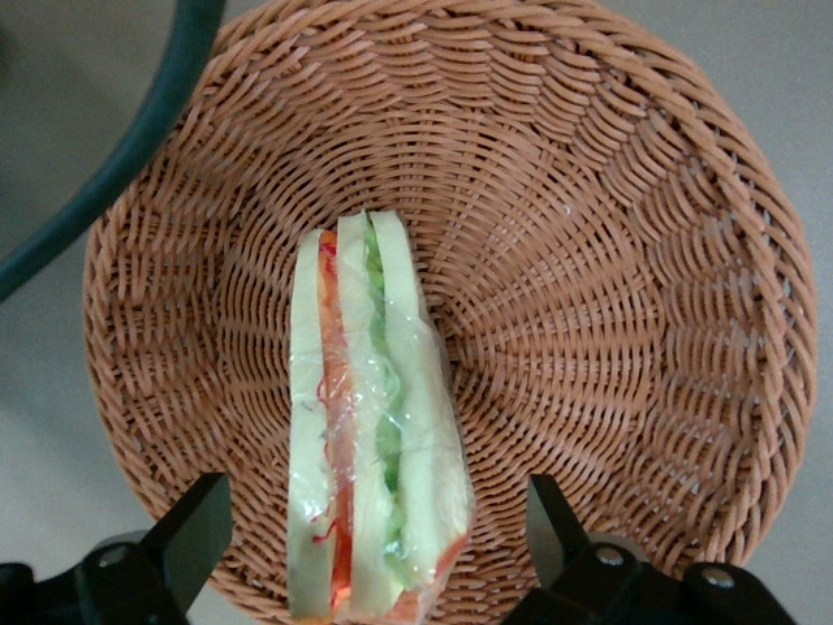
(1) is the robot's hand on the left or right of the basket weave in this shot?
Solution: Left
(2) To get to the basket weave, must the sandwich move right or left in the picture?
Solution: Right
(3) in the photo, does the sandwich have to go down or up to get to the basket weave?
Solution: Up
